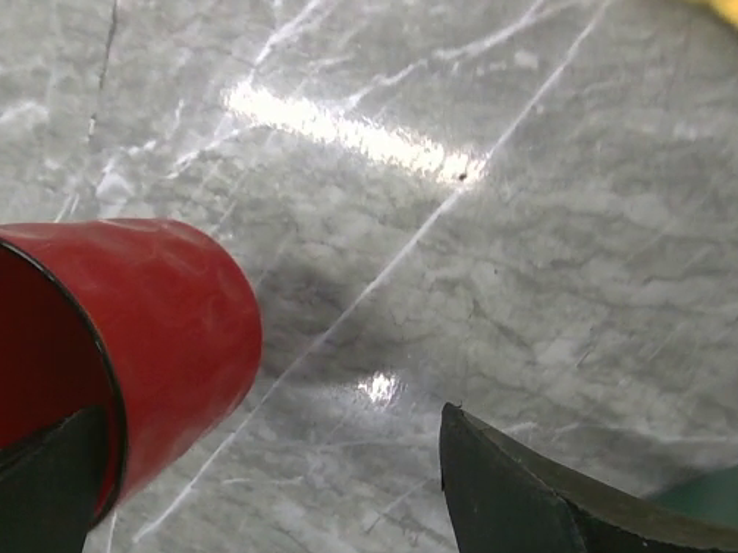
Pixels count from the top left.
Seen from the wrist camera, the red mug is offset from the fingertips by 4 centimetres left.
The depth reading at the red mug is 14 centimetres.
